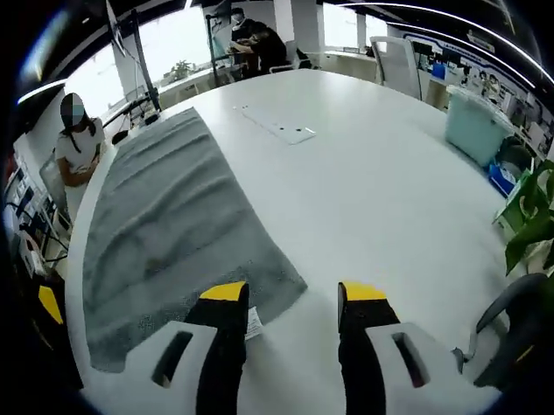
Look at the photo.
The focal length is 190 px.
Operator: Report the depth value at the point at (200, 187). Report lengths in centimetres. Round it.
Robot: 25 cm
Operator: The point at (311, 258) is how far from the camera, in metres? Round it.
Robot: 0.17 m
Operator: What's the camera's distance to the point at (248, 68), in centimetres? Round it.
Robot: 175 cm
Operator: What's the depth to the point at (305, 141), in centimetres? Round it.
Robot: 30 cm
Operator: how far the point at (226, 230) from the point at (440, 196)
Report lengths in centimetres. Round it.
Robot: 29 cm
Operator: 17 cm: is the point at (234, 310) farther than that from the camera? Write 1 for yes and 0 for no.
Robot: 0
